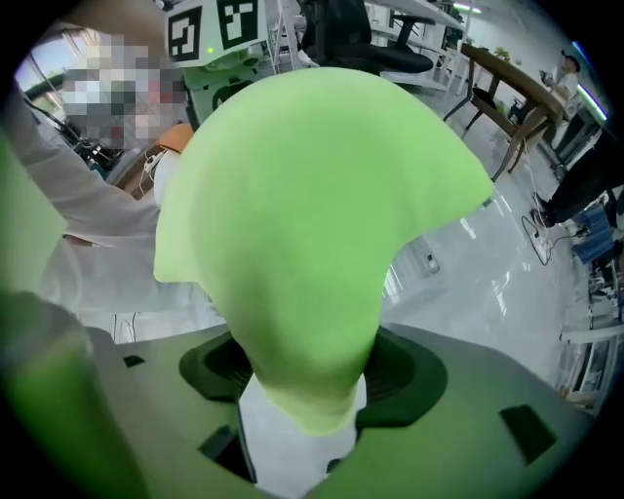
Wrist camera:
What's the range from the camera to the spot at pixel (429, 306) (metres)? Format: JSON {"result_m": 0.213}
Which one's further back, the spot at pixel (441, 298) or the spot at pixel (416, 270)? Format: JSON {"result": "spot at pixel (416, 270)"}
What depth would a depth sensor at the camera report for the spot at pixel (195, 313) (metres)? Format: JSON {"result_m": 0.396}
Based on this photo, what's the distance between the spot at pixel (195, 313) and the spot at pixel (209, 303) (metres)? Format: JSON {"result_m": 0.080}
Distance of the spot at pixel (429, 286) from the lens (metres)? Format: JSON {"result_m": 0.392}
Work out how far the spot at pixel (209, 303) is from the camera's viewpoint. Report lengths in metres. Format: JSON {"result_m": 0.395}
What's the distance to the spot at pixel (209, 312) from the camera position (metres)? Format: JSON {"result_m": 0.388}
